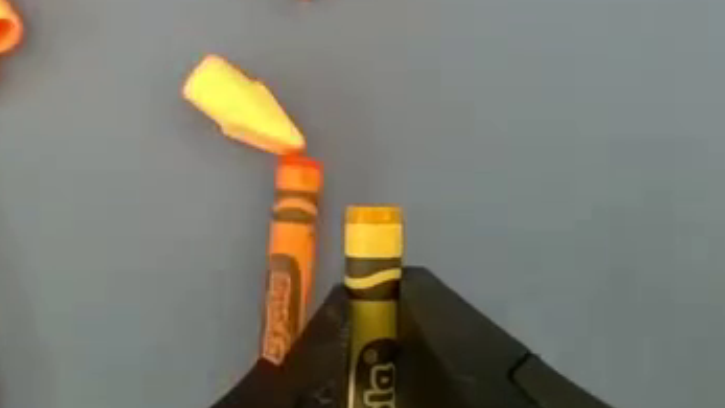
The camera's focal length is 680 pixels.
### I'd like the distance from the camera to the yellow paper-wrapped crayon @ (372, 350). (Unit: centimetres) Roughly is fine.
Around 9 centimetres.

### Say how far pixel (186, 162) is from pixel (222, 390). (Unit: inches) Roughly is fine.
Around 2 inches.

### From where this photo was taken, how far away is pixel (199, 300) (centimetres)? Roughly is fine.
The camera is 13 centimetres from pixel (199, 300).

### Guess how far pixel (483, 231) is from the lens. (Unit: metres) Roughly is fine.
Roughly 0.14 metres from the viewpoint.

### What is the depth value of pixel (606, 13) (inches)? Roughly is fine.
It's 6 inches away.

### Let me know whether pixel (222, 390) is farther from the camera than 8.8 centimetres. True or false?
true

